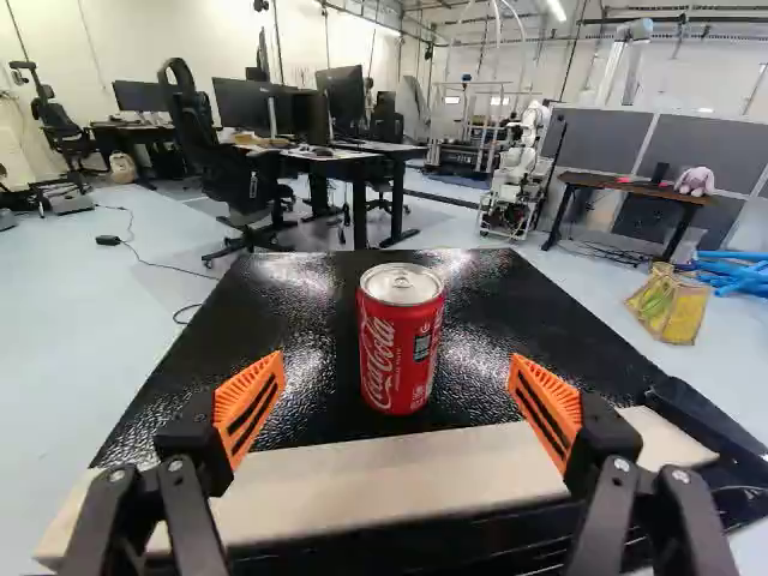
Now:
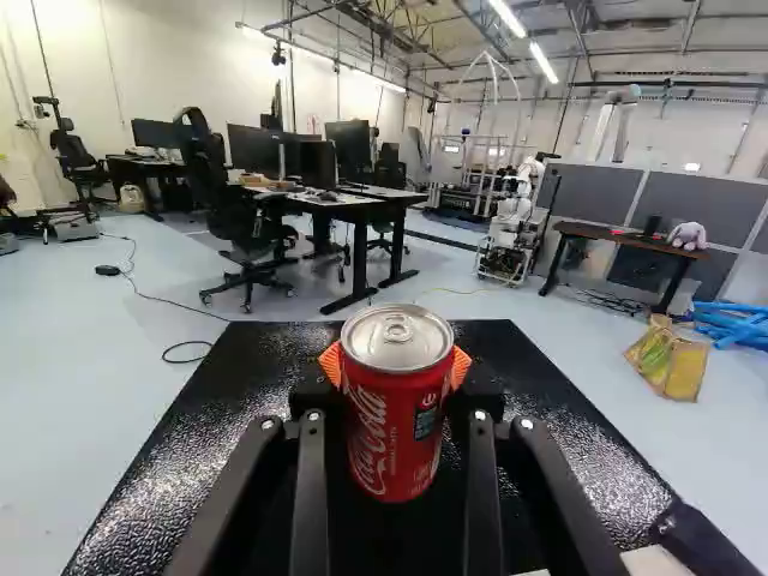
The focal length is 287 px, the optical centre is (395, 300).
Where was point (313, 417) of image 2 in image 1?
moved
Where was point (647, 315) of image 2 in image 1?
[650, 265]
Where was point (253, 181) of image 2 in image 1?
[244, 139]
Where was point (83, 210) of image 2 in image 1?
[75, 182]
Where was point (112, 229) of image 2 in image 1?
[106, 200]
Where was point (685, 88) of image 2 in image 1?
[702, 24]
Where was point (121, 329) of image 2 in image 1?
[130, 295]
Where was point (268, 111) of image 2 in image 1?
[253, 63]
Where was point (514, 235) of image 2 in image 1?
[517, 188]
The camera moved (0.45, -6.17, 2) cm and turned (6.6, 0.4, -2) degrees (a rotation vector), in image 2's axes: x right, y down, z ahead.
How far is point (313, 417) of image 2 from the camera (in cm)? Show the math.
Same point in image 1: it moved, so can't triangulate
Depth by eye ≈ 12.5 cm
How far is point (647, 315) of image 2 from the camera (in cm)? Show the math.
Same point in image 1: (650, 265)
Lens distortion: small
With the camera's turn undone = (650, 265) rotated by (-6.6, -0.4, 2) degrees = (646, 307)
Disparity in y = 307 - 315 = -8 px, too small to triangulate
Depth by eye ≈ 257.1 cm
